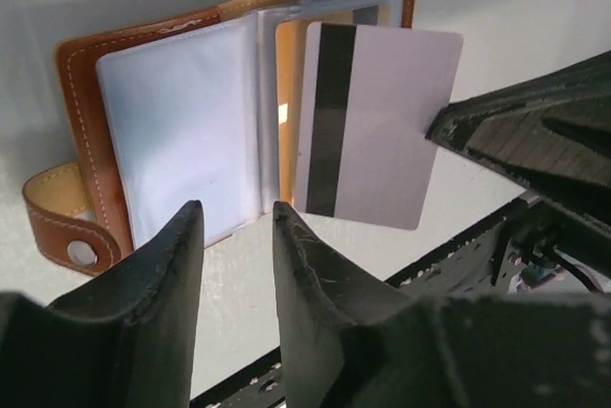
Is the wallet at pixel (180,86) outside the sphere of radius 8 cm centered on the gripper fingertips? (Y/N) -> N
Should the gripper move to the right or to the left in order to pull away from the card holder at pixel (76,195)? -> Right
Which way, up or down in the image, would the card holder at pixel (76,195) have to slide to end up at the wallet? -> Up
